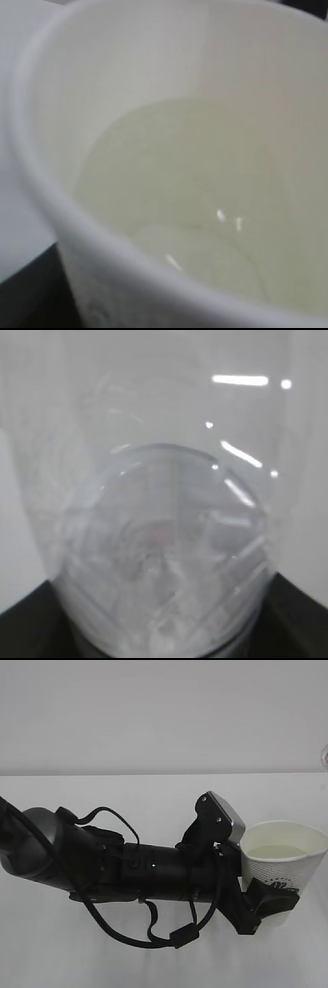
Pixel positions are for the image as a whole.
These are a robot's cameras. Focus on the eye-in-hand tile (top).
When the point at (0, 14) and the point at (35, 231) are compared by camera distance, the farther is the point at (0, 14).
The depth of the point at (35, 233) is 20.0 centimetres.
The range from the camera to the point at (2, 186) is 22.0 centimetres.
